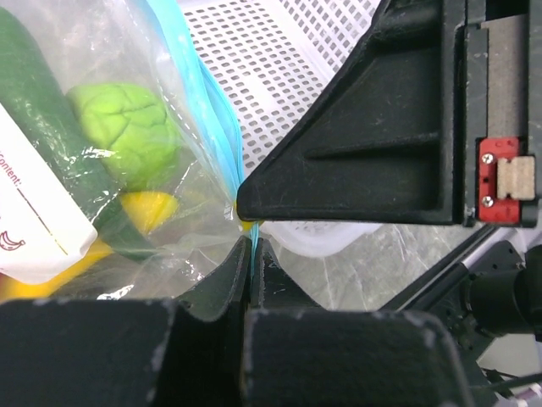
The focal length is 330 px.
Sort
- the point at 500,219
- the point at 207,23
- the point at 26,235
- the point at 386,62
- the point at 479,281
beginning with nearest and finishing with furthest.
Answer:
the point at 500,219 < the point at 386,62 < the point at 26,235 < the point at 479,281 < the point at 207,23

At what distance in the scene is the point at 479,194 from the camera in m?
0.079

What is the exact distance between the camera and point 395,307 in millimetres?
339

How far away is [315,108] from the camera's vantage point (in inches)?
4.58

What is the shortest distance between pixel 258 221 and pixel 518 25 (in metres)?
0.101

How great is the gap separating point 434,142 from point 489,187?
20mm

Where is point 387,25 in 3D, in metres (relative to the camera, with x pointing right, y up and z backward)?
(0.036, 0.055, -0.100)

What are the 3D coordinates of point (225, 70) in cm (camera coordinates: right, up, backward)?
(-4.8, 14.8, -36.3)

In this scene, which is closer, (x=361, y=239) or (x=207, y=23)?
(x=361, y=239)

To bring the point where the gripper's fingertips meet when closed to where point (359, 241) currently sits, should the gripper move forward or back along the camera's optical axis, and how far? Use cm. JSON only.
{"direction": "forward", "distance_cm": 20.3}

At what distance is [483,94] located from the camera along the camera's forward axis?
0.079 meters

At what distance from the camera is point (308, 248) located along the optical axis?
0.211 metres

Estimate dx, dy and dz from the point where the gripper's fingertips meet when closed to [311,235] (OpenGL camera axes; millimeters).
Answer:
(33, -2, -68)

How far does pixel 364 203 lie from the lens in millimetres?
107

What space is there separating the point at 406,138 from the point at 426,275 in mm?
315

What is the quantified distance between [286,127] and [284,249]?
135mm

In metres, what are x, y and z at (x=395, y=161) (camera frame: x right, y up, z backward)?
(0.039, 0.014, -0.104)

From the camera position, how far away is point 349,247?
34.6 centimetres

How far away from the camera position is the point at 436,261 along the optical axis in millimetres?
378

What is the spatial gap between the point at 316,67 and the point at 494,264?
324 millimetres

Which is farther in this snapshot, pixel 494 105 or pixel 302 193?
pixel 302 193

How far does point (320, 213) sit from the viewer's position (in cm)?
11.4

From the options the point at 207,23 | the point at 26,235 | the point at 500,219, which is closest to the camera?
the point at 500,219

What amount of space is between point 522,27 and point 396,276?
31.1cm

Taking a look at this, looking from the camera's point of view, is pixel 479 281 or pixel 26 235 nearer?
pixel 26 235

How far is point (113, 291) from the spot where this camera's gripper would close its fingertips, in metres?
0.145

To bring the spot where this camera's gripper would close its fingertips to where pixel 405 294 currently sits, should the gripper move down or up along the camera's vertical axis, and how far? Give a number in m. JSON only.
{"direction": "down", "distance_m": 0.076}
